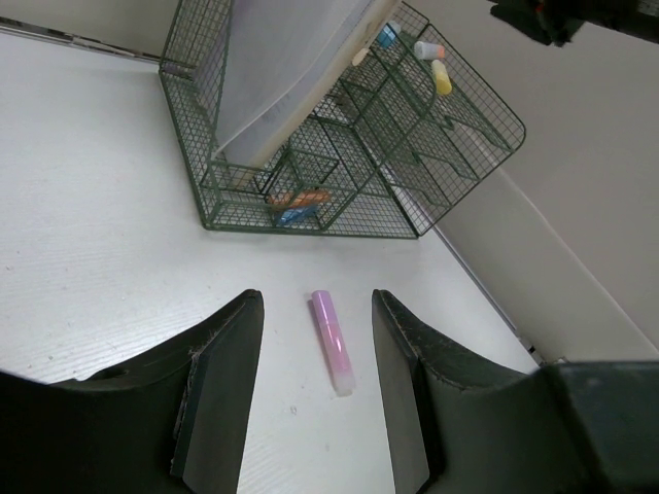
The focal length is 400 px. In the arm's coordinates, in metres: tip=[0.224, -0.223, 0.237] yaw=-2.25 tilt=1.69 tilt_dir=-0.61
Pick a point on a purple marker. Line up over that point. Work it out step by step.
Purple marker: pixel (325, 314)
Going straight down, the gripper lands at: (154, 479)
Gap right in the image ≈ 0.128 m
Gap up in the image ≈ 0.187 m
Image right, in the arm's axes = (cos(yaw), sin(yaw)) = (cos(-2.25), sin(-2.25)) = (-0.628, -0.778)
Image up, in the arm's axes = (-sin(yaw), cos(yaw)) = (0.778, -0.628)
Move = gap right × image right + gap up × image up = 0.128 × (-0.628, -0.778) + 0.187 × (0.778, -0.628) = (0.065, -0.217) m
New position = tip + move = (0.224, -0.223) + (0.065, -0.217) = (0.289, -0.440) m
Distance to move = √(0.065² + (-0.217)²) = 0.227 m
Lined up to begin with (within 0.02 m)? 0.227 ≥ 0.02, so no
